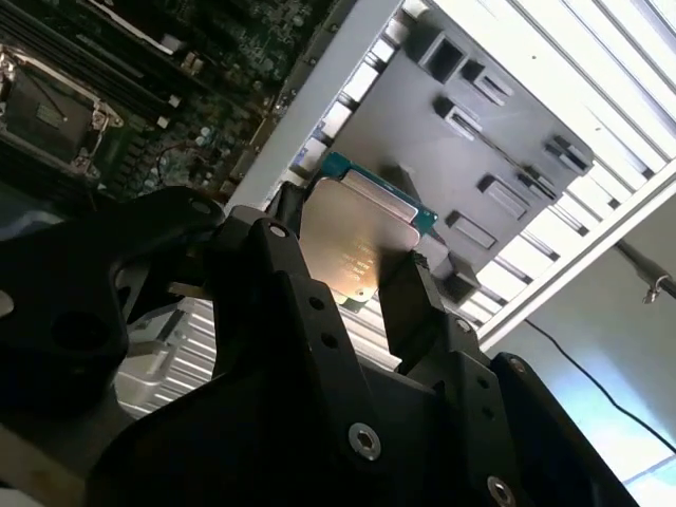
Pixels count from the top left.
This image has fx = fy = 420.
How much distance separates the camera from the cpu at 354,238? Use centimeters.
14.4 centimeters

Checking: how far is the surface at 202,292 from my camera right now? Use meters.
0.102 meters

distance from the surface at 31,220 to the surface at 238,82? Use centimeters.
22.9 centimeters

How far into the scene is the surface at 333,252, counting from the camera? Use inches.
5.8 inches

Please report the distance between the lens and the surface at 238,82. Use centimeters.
33.7 centimeters

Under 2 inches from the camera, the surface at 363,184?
no

